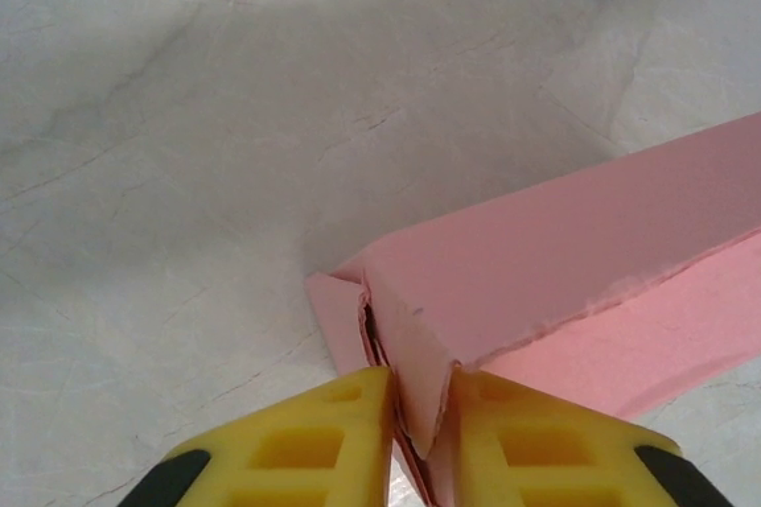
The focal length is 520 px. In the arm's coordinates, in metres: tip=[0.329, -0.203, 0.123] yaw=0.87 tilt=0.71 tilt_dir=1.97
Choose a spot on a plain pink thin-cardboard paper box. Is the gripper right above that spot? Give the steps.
Plain pink thin-cardboard paper box: pixel (612, 284)
Going straight down, the gripper lands at: (419, 395)
Gap right in the picture ≈ 0.026 m
Gap up in the picture ≈ 0.019 m
Picture right, in the arm's axes = (cos(yaw), sin(yaw)) = (cos(0.87), sin(0.87)) = (0.645, 0.764)
Picture up, in the arm's axes = (-sin(yaw), cos(yaw)) = (-0.764, 0.645)
Move = gap right × picture right + gap up × picture up = 0.026 × (0.645, 0.764) + 0.019 × (-0.764, 0.645) = (0.002, 0.032) m
Target = tip + move = (0.329, -0.203) + (0.002, 0.032) = (0.331, -0.171) m
Length of the move = √(0.002² + 0.032²) = 0.032 m
Lined up (within 0.02 m)? 0.032 ≥ 0.02, so no
